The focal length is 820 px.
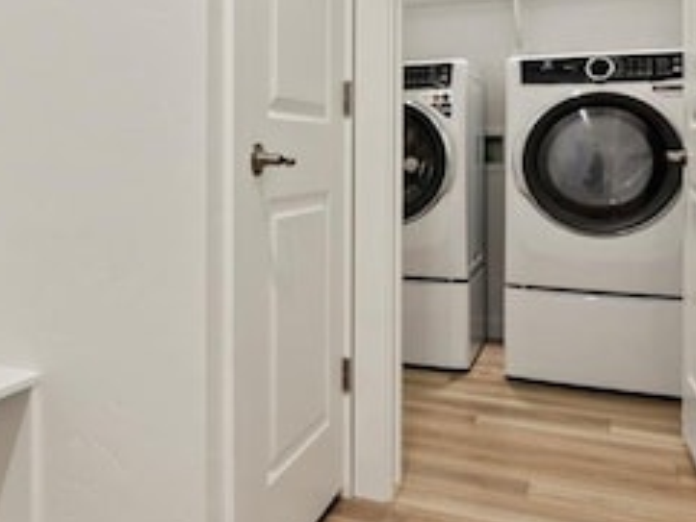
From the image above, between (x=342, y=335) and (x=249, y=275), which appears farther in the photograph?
(x=342, y=335)

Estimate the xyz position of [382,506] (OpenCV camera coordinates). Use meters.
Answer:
(0.06, 0.62, 2.34)

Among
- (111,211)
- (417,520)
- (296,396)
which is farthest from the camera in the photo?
(417,520)

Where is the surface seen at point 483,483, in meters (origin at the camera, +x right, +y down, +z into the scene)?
(0.34, 0.60, 2.57)

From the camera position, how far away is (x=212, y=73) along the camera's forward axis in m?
1.37

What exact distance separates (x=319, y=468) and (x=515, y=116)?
6.51 ft

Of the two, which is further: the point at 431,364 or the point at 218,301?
the point at 431,364

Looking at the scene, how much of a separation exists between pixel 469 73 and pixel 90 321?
2.71 metres

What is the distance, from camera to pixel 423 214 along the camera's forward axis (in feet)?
12.2

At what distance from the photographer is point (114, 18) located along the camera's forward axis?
140cm

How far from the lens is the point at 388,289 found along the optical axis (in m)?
2.28

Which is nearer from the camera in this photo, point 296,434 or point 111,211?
point 111,211

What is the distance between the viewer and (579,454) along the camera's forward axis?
286cm

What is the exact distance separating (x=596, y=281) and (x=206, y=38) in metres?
2.49

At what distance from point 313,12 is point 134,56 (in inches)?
24.5

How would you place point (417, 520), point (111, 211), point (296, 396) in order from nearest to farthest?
point (111, 211)
point (296, 396)
point (417, 520)

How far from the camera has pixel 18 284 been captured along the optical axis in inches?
59.7

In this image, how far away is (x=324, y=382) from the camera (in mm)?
2153

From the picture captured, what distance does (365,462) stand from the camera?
2.36 m

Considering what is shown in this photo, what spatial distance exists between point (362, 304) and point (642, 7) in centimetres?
268

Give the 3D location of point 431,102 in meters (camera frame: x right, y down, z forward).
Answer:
(0.33, -0.69, 3.67)

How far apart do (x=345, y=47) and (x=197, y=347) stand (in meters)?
1.04

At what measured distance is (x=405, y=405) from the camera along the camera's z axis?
3293 millimetres
